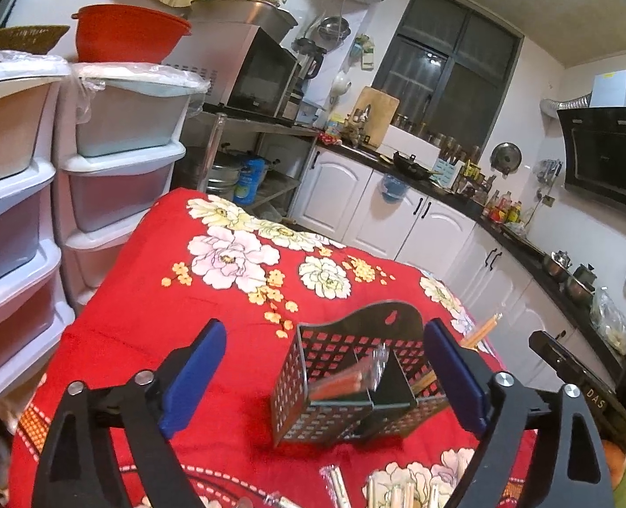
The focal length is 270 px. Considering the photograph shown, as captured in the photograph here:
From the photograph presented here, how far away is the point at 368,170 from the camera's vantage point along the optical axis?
167.7 centimetres

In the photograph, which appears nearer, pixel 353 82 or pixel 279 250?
pixel 279 250

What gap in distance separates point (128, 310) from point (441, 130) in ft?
8.046

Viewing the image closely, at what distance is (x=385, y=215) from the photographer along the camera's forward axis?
1.768m

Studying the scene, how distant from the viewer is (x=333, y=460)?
0.225m

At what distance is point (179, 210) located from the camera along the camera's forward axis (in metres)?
0.494

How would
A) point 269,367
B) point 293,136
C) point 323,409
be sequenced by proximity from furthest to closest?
point 293,136 > point 269,367 > point 323,409

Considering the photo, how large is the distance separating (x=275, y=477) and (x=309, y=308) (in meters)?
0.273

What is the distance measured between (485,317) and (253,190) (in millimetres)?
1280

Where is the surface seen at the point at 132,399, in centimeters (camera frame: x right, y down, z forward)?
(-5.4, 4.3, 5.9)

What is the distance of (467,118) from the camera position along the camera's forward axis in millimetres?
1879

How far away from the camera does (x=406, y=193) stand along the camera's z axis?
1.671 metres

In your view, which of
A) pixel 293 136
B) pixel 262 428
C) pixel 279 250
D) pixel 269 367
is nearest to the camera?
pixel 262 428

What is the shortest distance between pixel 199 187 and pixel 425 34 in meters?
2.467

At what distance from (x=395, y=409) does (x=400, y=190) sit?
1600 millimetres

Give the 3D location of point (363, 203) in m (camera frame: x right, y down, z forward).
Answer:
(0.335, -0.335, 1.772)

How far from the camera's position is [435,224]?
1706 mm

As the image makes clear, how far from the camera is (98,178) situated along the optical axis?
1.241 feet

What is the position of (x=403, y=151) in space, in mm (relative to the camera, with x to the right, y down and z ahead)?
(743, -851, 2062)

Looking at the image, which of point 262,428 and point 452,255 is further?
point 452,255

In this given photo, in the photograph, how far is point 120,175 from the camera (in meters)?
0.425

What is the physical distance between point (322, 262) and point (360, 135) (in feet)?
5.675

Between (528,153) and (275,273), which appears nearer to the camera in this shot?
(275,273)
